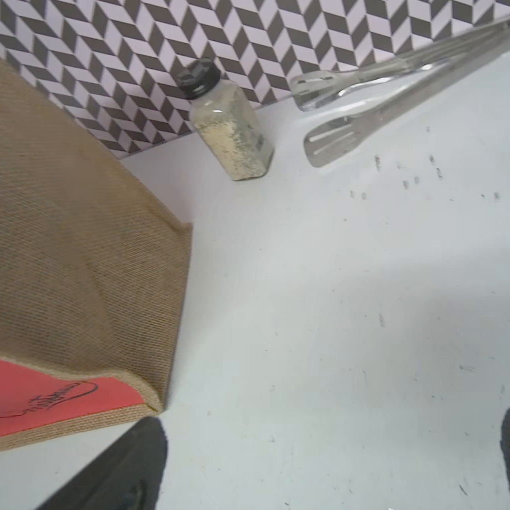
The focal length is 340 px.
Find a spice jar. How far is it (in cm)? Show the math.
Pixel: (225, 122)
Opposite edges: (200, 135), (250, 105)
Size in the image = sqrt((250 - 200)^2 + (135 - 105)^2) = 58 px
Physical size: about 6.2 cm
Distance = focal length * physical size / size in the image = 340 * 6.2 / 58 = 36.3 cm
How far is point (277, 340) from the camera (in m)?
0.26
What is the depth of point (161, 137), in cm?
54.5
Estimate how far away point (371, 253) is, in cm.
27.6
